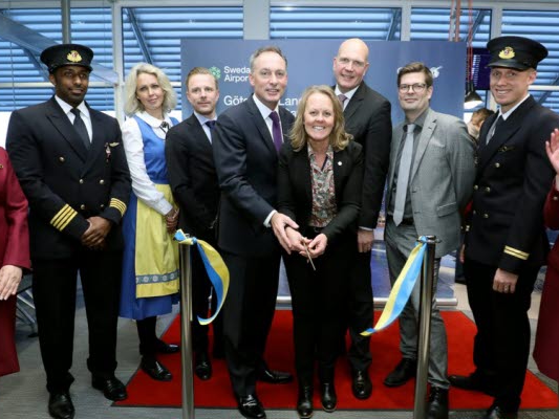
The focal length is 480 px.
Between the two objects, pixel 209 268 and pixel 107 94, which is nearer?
pixel 209 268

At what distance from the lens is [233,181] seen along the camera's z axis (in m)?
2.30

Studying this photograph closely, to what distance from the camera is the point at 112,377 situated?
2.72 m

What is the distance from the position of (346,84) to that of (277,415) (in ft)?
5.82

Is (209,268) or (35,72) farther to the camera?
(35,72)

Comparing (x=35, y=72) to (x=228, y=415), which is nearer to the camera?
(x=228, y=415)

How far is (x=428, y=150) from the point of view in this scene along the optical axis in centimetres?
239

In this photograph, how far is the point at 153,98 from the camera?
2898mm

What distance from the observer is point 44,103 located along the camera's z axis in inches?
95.2

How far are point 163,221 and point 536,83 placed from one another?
658 centimetres

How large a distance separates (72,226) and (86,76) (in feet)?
2.56

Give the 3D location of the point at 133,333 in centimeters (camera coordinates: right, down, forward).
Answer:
(-114, 97, 379)

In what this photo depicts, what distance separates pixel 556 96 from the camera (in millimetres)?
7350

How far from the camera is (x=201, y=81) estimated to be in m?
2.87

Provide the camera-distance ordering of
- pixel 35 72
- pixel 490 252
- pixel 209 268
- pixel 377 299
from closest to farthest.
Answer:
pixel 209 268, pixel 490 252, pixel 377 299, pixel 35 72

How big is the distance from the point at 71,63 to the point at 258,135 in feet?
3.19

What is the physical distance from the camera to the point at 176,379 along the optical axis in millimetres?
2909

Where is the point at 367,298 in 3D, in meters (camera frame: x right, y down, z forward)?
(0.50, 0.50, 2.73)

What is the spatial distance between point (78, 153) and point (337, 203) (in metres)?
1.32

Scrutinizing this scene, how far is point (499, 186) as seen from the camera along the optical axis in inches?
86.3

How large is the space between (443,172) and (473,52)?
389cm

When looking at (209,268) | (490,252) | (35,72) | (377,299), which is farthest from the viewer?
(35,72)

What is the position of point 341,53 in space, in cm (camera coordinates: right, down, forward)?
(33, -83, 256)
